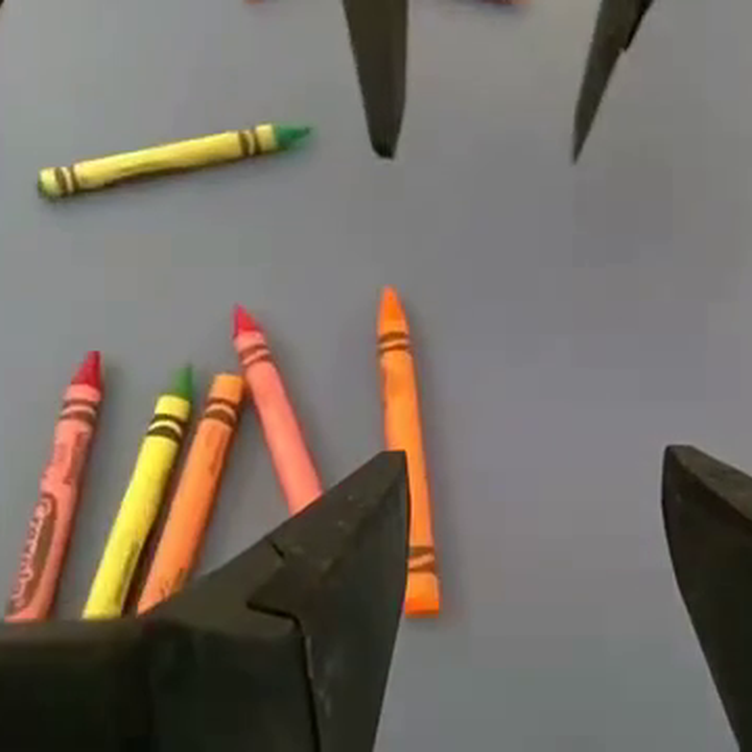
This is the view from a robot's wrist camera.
Q1. If the picture were rotated 90 degrees to the left, would the yellow crayon at <186, 155> sit above or below the orange crayon at <395, 337>?
A1. below

Q2. To crop this photo so the yellow crayon at <186, 155> is cut out but the orange crayon at <395, 337> stays in, which side should be trimmed: right or left?
A2. left

